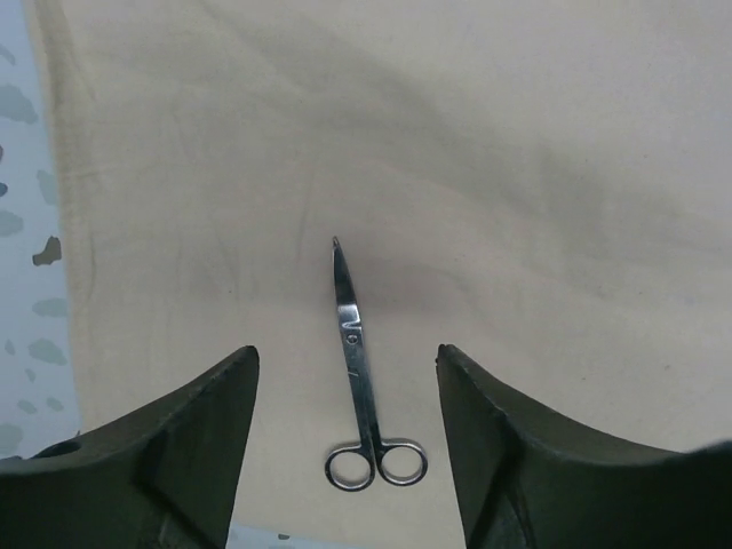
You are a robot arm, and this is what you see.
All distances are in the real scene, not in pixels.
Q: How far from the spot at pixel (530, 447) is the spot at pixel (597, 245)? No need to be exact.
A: 146 mm
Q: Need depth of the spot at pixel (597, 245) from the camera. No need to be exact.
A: 190 mm
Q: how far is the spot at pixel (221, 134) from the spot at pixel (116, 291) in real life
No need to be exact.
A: 93 mm
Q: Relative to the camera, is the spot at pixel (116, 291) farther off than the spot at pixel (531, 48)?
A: yes
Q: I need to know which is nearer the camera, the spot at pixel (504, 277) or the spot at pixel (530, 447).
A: the spot at pixel (530, 447)
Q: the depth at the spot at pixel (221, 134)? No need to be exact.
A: 185 mm
